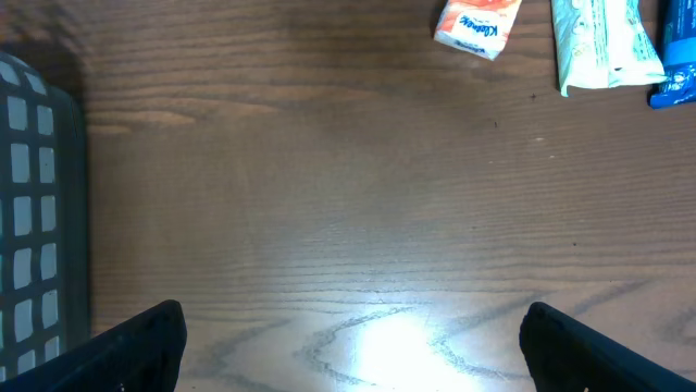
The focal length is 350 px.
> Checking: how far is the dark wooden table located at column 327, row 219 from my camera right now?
About 0.310 meters.
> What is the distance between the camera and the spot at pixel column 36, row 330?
About 0.254 meters.
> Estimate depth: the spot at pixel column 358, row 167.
About 0.307 meters.
